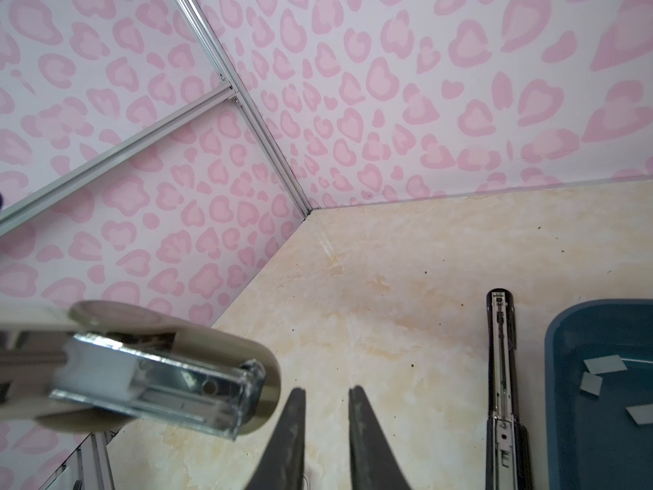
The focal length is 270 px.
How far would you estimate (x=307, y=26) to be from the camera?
0.56m

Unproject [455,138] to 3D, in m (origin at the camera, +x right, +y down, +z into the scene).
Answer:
(0.248, -0.192, 0.528)

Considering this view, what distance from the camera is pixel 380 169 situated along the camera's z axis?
0.68 meters

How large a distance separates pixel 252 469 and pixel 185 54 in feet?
2.74

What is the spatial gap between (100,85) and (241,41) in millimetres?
325

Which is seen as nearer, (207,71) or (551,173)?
(551,173)

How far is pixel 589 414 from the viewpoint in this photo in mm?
233

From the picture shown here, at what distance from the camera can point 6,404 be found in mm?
63

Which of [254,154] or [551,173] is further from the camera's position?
[254,154]

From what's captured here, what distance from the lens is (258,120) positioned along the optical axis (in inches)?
31.37

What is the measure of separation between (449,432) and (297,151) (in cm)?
71.5

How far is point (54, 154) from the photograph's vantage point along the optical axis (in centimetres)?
53.6

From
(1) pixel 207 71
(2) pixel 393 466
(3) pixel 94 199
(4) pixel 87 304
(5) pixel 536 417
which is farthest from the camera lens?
(1) pixel 207 71

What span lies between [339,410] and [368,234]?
0.35m

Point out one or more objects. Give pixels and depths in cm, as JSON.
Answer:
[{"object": "long black stapler", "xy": [501, 382], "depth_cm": 26.5}, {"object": "dark blue tray", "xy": [563, 347], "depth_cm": 24.4}]

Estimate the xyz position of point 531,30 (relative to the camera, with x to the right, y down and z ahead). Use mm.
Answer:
(284, -279, 382)

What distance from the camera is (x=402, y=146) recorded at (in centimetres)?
60.3

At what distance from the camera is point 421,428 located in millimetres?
294
